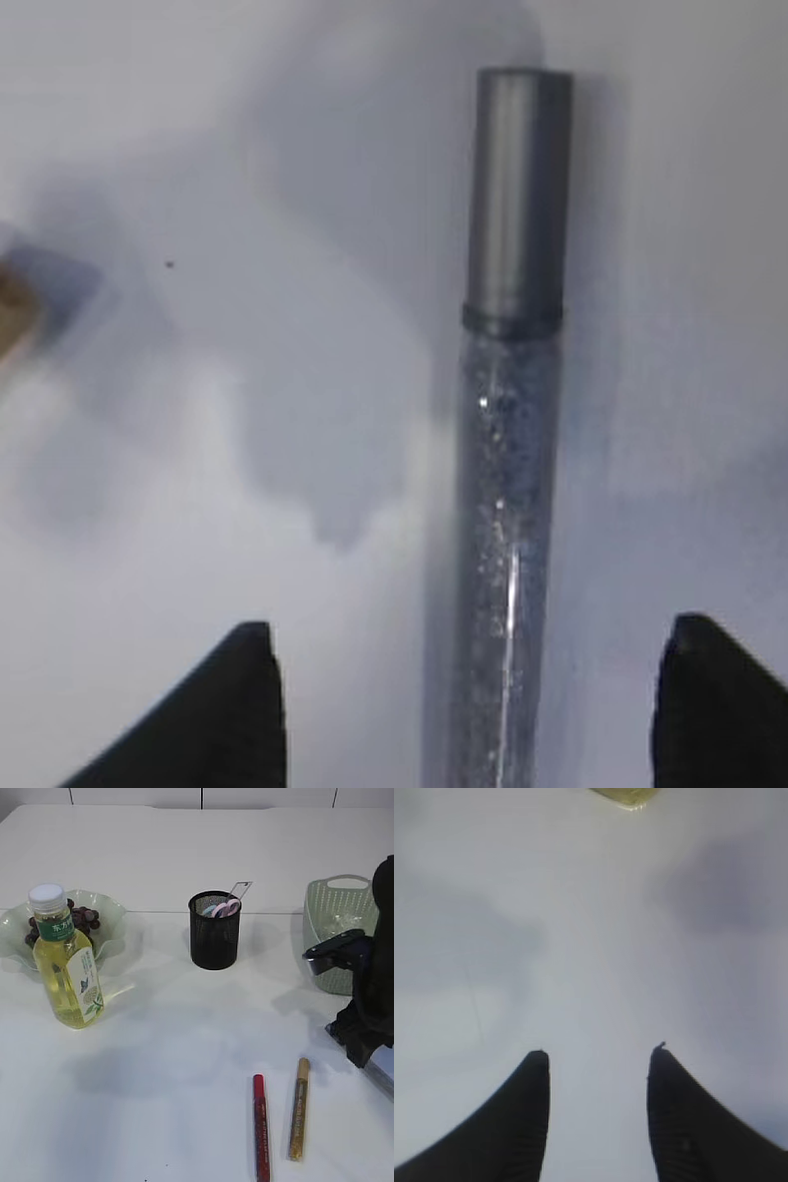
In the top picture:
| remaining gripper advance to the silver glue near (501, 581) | 2.0 cm |
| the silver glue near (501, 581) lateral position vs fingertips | right: 0.6 cm |
